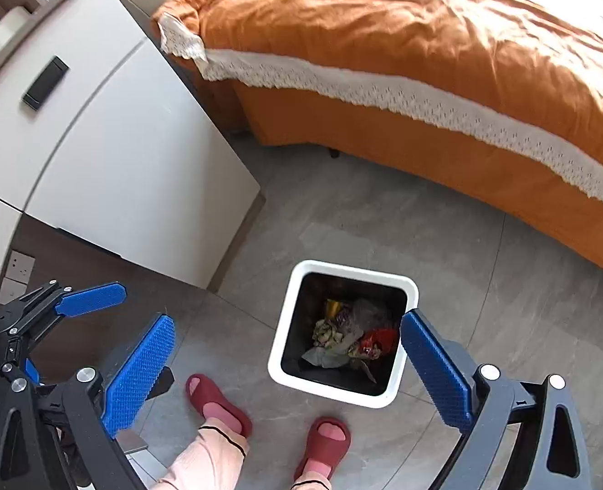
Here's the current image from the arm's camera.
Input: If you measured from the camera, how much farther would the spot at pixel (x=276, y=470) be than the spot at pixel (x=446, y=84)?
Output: 9.9 inches
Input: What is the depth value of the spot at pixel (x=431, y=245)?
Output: 27.8 inches
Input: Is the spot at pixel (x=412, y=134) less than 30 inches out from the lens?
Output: yes
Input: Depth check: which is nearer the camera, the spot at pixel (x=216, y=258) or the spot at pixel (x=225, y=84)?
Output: the spot at pixel (x=225, y=84)
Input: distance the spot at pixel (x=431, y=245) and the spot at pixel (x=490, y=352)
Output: 13.4 inches
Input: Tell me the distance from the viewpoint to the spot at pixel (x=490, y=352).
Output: 22.5 inches
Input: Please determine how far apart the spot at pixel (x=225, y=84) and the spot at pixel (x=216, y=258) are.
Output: 18.2 inches
